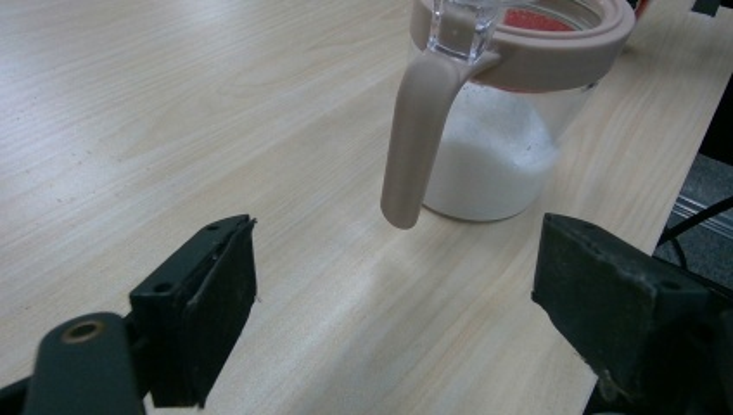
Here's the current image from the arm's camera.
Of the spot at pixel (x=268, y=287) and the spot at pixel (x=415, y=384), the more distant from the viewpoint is the spot at pixel (x=268, y=287).
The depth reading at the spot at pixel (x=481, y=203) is 7 inches.
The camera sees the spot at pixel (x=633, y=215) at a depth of 8 inches.
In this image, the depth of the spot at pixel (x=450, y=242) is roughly 7 inches.
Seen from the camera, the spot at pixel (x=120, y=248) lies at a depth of 6 inches.
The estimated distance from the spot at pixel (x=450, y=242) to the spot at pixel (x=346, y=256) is 2 inches.
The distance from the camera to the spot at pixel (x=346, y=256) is 7 inches.
